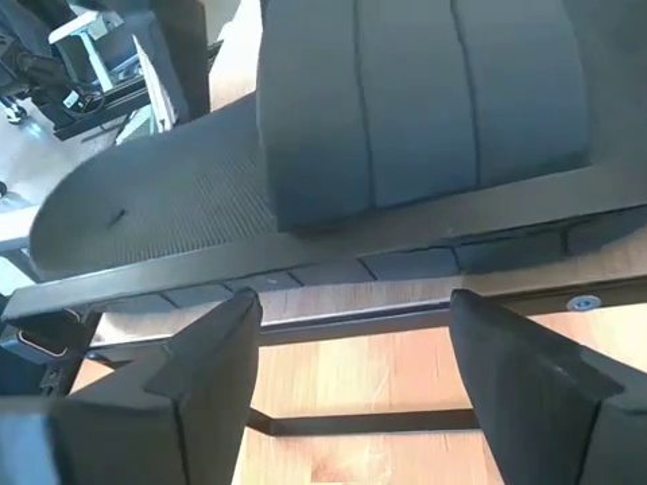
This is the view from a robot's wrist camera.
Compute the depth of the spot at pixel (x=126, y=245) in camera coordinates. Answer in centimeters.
16.2
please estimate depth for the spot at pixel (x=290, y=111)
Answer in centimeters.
10.1
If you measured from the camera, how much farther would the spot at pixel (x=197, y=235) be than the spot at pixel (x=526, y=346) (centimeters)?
7.5
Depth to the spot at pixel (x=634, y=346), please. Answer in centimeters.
22.3
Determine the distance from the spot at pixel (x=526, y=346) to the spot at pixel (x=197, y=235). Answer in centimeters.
11.0
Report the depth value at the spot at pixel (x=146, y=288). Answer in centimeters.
13.5
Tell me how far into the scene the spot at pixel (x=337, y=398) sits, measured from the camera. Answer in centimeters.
27.4
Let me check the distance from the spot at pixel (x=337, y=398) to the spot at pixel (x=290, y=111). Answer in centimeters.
21.5
